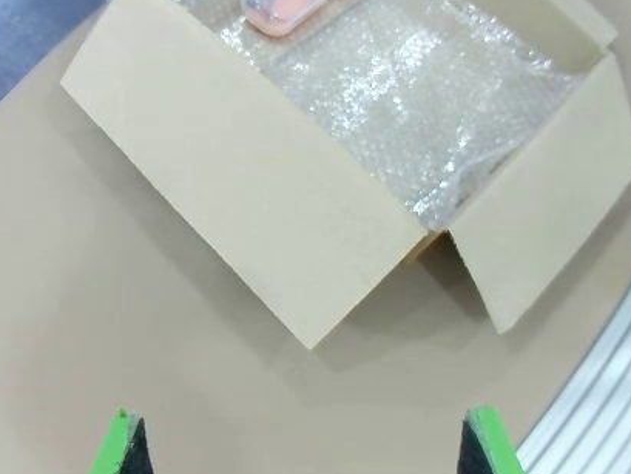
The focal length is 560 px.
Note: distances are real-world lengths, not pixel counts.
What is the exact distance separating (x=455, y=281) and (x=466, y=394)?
9.9 centimetres

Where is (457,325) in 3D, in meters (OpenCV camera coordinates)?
(0.124, 0.075, 0.473)

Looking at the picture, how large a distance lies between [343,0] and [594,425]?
1.841ft

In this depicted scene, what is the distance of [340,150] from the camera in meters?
0.398

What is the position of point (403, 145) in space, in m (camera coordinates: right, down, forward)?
(0.080, -0.083, 0.498)

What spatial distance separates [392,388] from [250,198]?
19.7cm

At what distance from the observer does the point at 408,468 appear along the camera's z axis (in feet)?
1.441

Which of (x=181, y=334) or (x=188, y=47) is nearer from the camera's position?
(x=188, y=47)

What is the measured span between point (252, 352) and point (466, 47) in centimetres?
36.2

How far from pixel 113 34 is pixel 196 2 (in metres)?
0.109

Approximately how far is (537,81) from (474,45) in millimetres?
73

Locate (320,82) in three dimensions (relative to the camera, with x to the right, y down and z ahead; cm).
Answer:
(0.5, -14.5, 51.1)

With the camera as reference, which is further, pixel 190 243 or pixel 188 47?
pixel 190 243

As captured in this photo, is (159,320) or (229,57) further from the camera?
(159,320)

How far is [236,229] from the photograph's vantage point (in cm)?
43.3

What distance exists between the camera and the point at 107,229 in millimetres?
480

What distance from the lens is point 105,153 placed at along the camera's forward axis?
49.8 cm

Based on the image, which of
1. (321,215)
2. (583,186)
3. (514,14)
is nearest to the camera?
(321,215)

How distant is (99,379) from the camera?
17.54 inches

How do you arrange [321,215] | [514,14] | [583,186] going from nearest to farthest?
[321,215], [583,186], [514,14]

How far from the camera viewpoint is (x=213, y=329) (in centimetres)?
46.2

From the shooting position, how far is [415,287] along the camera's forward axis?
1.574 feet

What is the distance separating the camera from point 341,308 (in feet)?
1.347
